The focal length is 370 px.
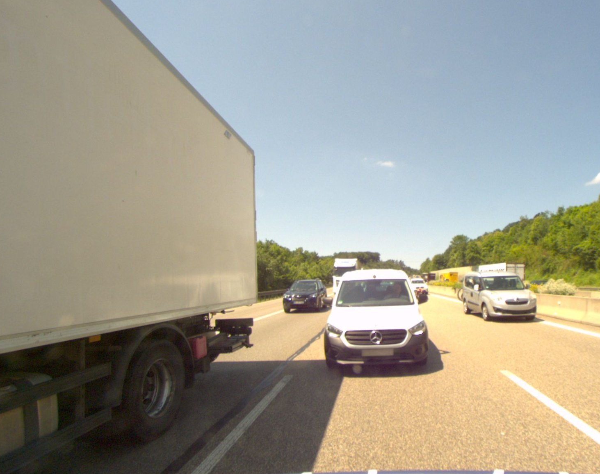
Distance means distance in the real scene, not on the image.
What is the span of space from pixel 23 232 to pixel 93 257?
593 mm

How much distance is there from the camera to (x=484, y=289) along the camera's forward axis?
14890mm

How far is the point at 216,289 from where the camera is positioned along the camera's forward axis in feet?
17.7

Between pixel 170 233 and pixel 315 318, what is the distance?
514 inches

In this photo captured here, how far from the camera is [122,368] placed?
3.55 meters

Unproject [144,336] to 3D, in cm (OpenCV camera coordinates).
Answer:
(-141, 96, 378)

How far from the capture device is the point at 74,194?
10.5ft

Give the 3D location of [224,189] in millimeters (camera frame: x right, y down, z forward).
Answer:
(-1020, -651, 5975)

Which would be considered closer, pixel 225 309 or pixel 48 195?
pixel 48 195

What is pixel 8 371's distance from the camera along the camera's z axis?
8.36 feet

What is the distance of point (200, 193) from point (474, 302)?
38.3 feet

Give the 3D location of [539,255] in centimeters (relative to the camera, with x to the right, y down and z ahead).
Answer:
(5061, 358, 7070)

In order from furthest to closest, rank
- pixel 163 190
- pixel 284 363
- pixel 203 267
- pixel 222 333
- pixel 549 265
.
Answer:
pixel 549 265 > pixel 284 363 > pixel 222 333 > pixel 203 267 > pixel 163 190

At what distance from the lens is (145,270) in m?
3.90

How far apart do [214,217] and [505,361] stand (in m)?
5.90

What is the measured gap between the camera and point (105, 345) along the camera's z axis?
3266mm

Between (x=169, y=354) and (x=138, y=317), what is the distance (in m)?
0.86

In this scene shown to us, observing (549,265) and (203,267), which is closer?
(203,267)

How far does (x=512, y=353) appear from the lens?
7156mm

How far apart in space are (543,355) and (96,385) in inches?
298

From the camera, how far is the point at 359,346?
5.63m

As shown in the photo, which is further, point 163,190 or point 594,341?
point 594,341

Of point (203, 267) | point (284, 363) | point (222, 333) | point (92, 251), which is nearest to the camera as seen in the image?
point (92, 251)
